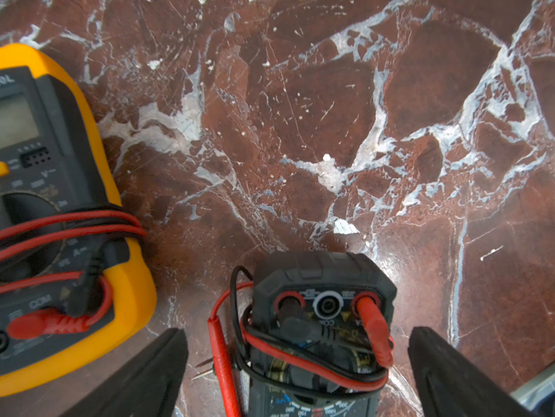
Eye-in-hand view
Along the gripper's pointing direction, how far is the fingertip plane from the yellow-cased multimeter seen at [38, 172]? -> 3.8 centimetres.
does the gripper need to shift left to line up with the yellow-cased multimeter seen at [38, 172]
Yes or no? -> Yes.
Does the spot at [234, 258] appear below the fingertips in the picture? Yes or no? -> No.
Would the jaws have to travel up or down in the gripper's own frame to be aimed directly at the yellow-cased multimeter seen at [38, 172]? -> Up.
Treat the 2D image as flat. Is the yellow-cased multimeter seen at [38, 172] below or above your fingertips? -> Above.
